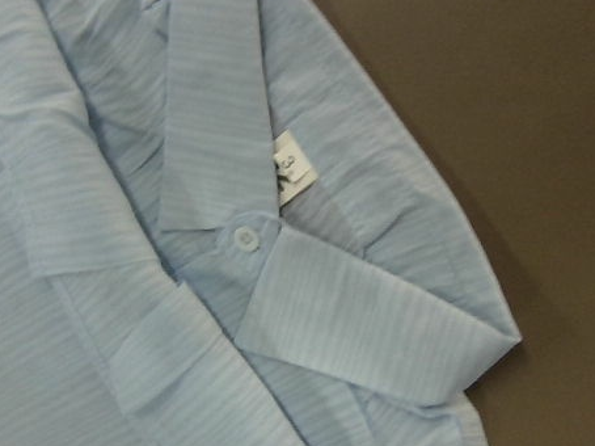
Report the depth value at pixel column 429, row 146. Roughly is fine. 0.25 metres from the camera.
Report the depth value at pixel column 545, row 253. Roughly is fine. 0.24 metres from the camera.
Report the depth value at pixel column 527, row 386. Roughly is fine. 0.25 metres from the camera.
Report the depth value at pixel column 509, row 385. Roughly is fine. 0.25 metres from the camera.
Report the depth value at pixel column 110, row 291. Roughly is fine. 0.29 metres from the camera.
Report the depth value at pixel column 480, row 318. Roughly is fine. 0.24 metres from the camera.
